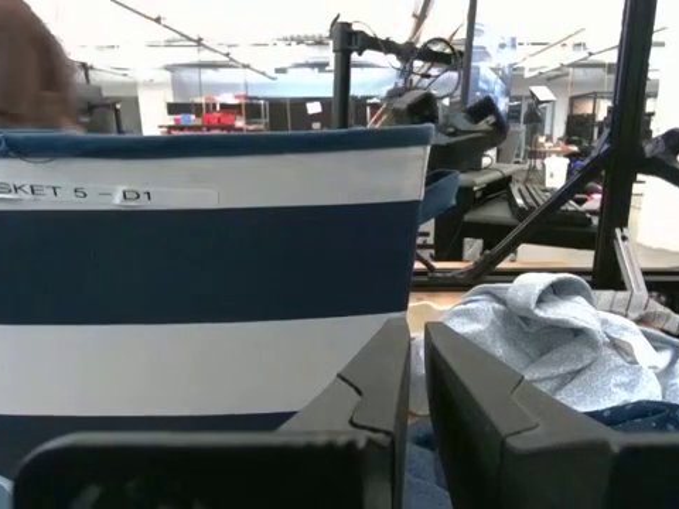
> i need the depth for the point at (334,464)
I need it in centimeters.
3.5 cm
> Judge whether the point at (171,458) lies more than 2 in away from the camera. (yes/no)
no
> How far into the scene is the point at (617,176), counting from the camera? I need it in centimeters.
66.4 cm
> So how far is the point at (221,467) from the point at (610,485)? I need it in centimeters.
3.2 cm
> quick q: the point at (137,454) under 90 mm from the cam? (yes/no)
yes
